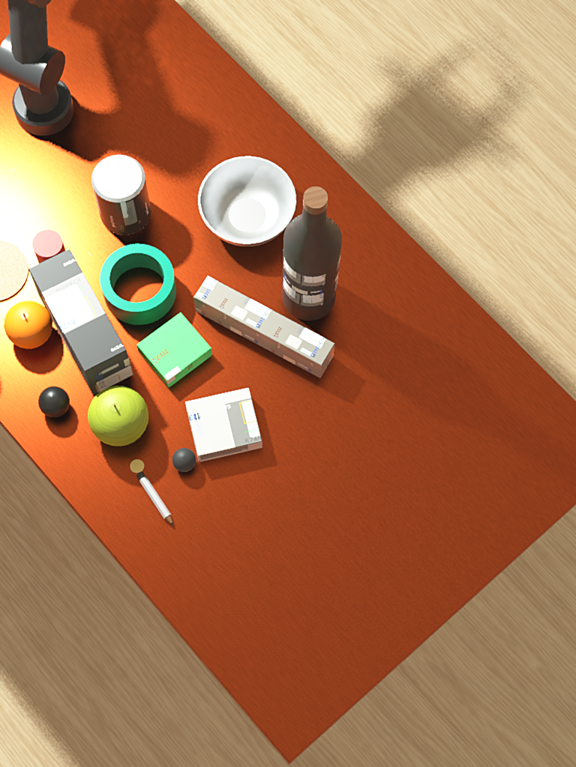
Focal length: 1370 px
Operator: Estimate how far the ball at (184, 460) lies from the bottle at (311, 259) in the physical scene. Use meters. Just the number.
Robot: 0.32
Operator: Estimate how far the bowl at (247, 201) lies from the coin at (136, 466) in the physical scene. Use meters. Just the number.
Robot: 0.43
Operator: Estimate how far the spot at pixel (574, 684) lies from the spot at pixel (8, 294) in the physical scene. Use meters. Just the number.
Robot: 1.30
